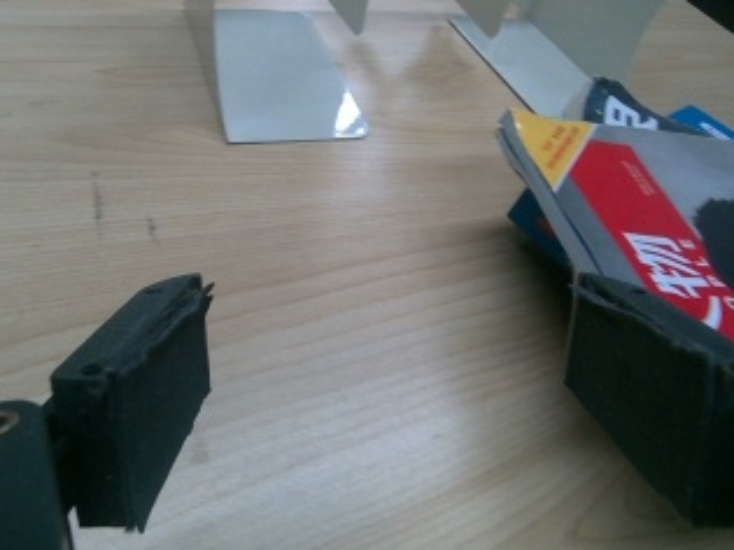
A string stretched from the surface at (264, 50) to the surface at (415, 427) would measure 10 inches.
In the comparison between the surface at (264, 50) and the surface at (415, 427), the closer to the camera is the surface at (415, 427).
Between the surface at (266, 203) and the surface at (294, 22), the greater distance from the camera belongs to the surface at (294, 22).
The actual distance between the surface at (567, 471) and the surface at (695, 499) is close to 6 inches.
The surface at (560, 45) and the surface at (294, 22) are 9 inches apart.
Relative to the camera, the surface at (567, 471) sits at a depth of 8 inches.
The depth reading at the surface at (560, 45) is 17 inches.
